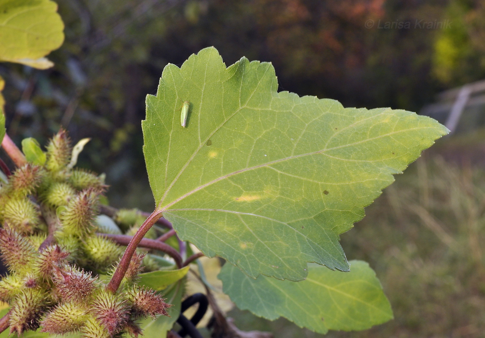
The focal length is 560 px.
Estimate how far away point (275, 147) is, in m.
0.207
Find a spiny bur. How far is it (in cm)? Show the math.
Position in the image: (110, 311)
Edge pixels: (99, 290), (121, 330)
Size in pixels = sqrt((121 - 99)^2 + (330 - 290)^2) = 46 px
Real size ≈ 1.5 cm
Depth = focal length * real size / size in pixels = 560 * 1.5 / 46 = 18.3 cm
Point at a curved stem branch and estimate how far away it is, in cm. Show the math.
Position in the image: (133, 248)
Edge pixels: (106, 288), (161, 213)
Size in pixels = sqrt((161 - 106)^2 + (288 - 213)^2) = 93 px
Real size ≈ 3.1 cm
Depth = focal length * real size / size in pixels = 560 * 3.1 / 93 = 18.7 cm
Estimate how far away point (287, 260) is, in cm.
19.7
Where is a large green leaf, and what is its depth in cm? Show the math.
Position in the image: (268, 163)
Edge pixels: (144, 144), (389, 183)
Size in pixels = sqrt((389 - 144)^2 + (183 - 144)^2) = 248 px
Real size ≈ 9.1 cm
Depth = focal length * real size / size in pixels = 560 * 9.1 / 248 = 20.5 cm
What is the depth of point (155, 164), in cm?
21.0
